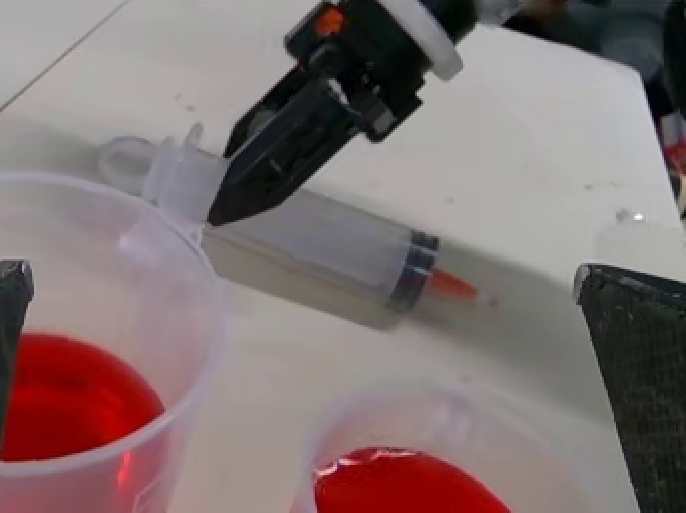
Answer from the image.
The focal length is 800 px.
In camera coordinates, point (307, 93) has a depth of 0.298 meters.
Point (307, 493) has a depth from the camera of 0.186 meters.
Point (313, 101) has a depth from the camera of 0.294 meters.
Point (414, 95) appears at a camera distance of 0.315 meters.
